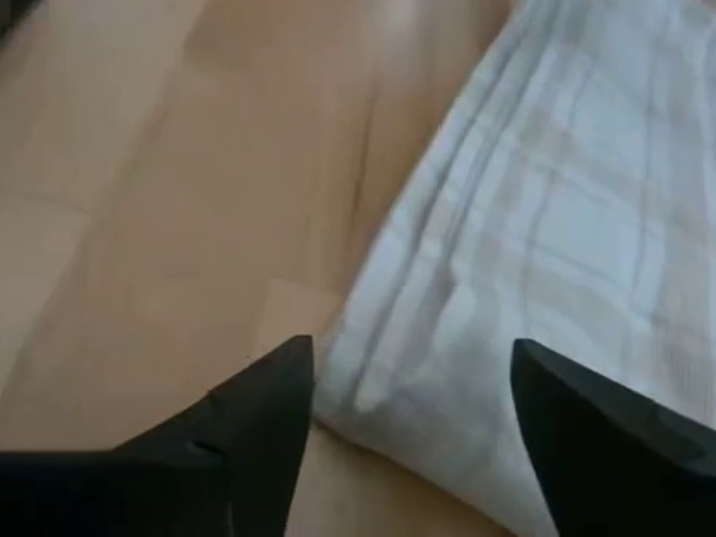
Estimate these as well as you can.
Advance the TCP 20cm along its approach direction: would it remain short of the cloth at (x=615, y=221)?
No
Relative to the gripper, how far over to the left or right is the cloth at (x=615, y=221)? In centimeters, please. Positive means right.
8.5
